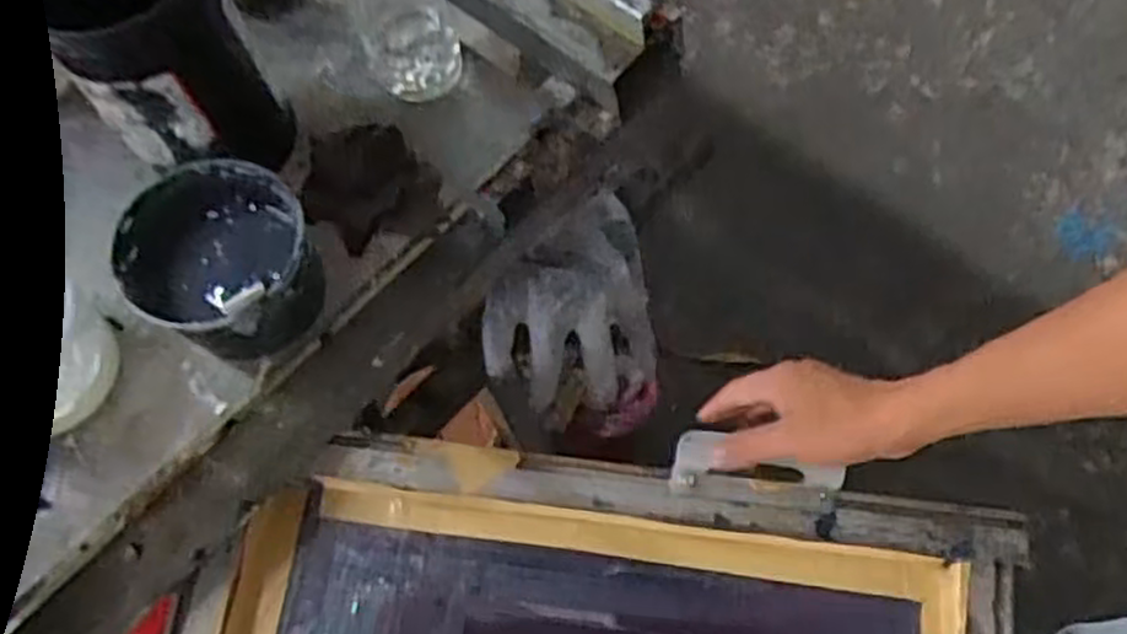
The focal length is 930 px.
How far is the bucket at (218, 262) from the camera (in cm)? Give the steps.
Opposite edges: (110, 263), (322, 263)
Real span ≈ 13.4 cm
Span in pixels = 322 − 110 = 212 px
Distance from the camera = focal length × real span ÷ span in pixels = 930 × 13.4 ÷ 212 = 58.8 cm
